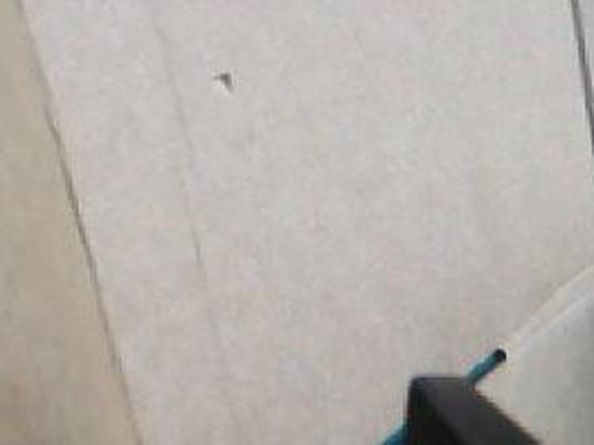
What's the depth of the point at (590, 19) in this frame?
31 centimeters
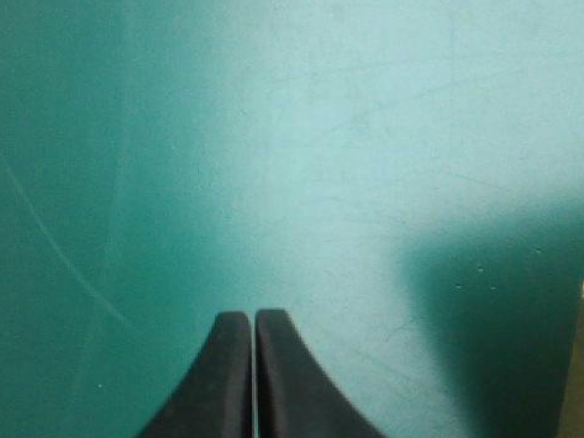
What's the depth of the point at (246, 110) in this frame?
28 centimeters
